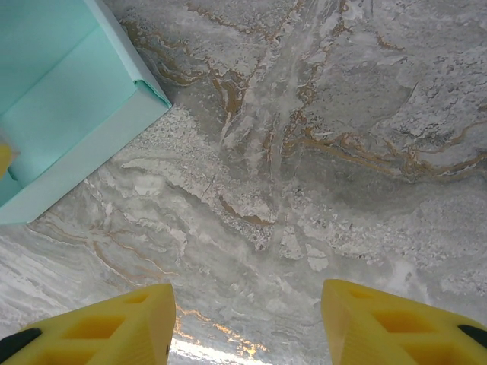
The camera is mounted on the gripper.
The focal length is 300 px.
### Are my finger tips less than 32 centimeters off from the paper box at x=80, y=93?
yes

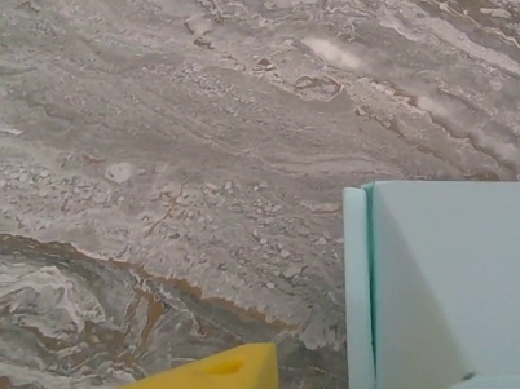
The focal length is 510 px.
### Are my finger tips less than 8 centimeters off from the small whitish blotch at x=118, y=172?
no

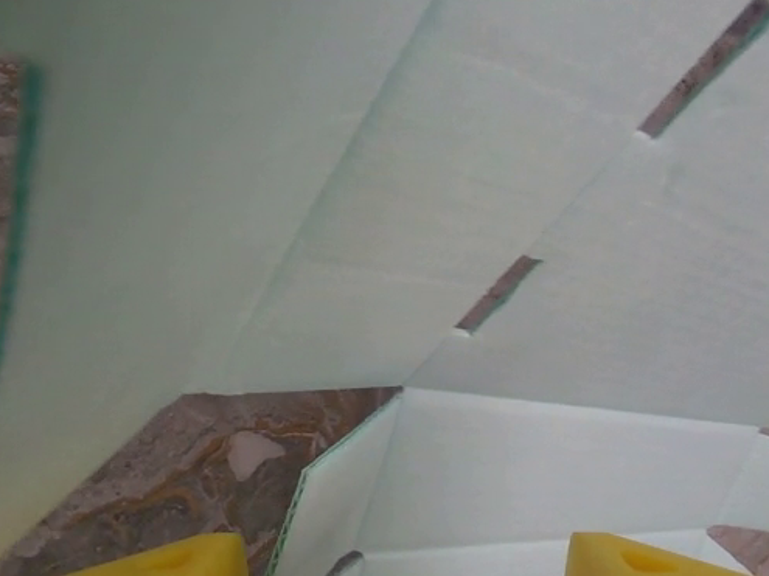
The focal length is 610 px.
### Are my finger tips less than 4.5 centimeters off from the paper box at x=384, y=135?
no

